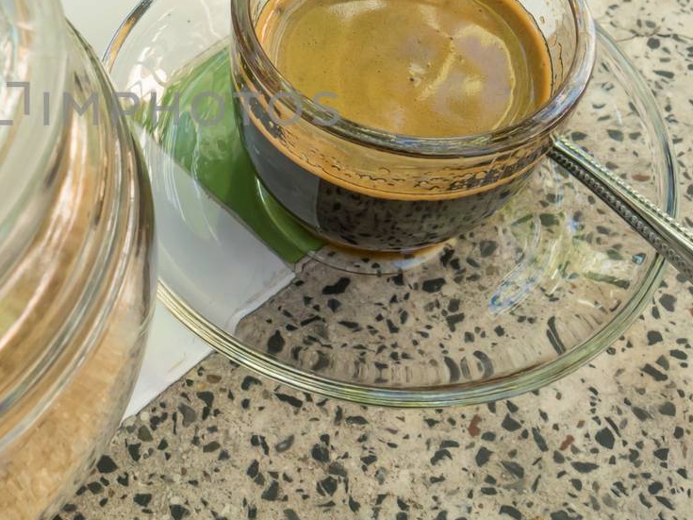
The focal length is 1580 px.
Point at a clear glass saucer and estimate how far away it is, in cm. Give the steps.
Pixel: (385, 303)
Edge pixels: (145, 149), (634, 316)
Size in the image = √((634 - 145)² + (316 - 149)²) = 517 px
Real size ≈ 10.5 cm
Distance = focal length · real size / size in the image = 1580 · 10.5 / 517 = 32.1 cm
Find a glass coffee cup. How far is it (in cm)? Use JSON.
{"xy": [367, 159], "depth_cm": 28.6}
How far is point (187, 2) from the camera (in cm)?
35.7
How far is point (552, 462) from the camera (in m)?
0.30
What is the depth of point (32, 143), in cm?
23.7
